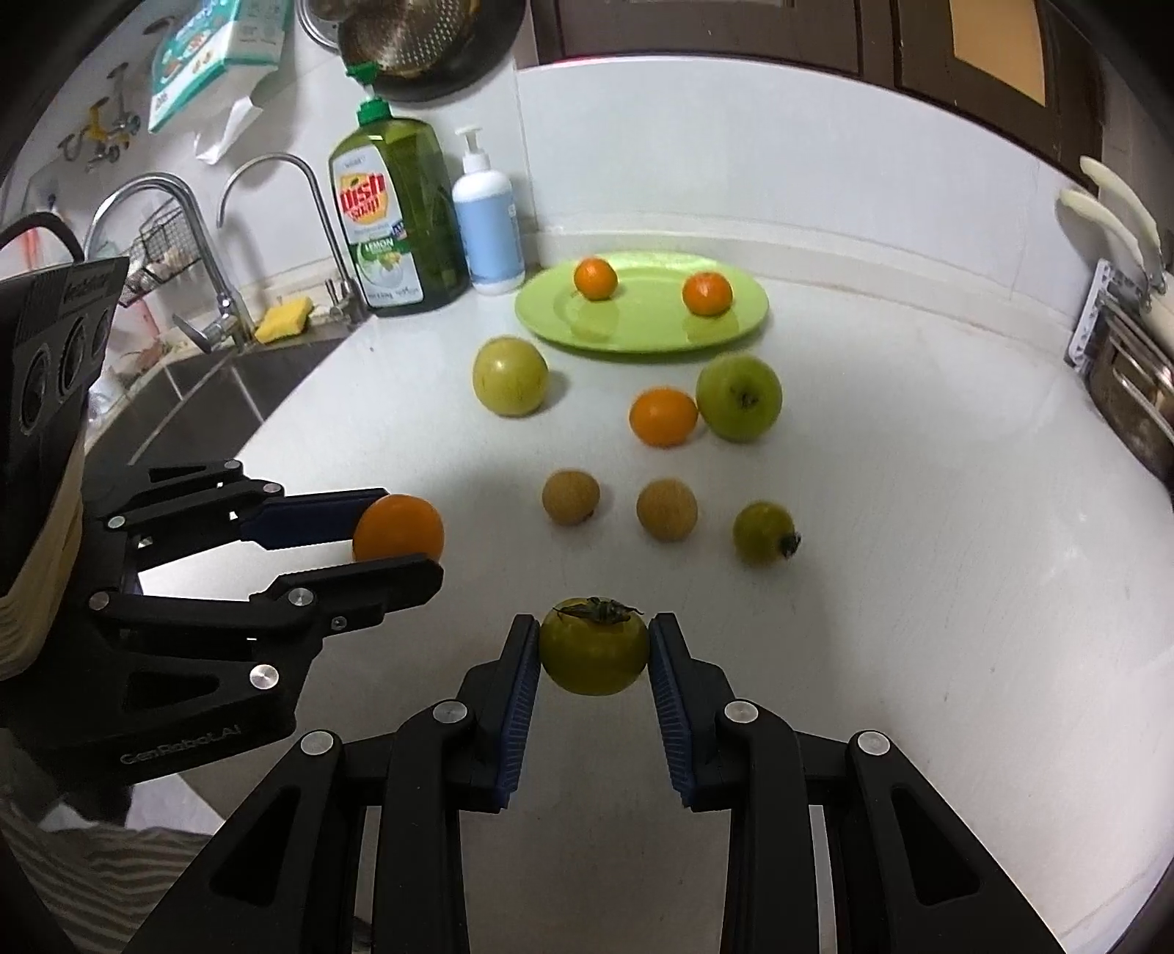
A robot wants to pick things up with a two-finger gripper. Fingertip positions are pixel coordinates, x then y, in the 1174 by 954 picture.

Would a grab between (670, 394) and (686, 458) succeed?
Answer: Yes

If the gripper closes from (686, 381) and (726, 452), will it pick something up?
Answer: Yes

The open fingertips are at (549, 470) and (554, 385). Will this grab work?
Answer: No

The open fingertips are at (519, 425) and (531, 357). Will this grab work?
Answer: Yes

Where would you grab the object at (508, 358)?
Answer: [[457, 401], [567, 376]]

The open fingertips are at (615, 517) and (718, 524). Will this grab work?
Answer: Yes

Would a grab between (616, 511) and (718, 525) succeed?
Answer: Yes

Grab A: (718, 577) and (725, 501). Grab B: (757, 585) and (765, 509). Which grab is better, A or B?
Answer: B

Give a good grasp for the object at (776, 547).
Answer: [[742, 498], [780, 602]]

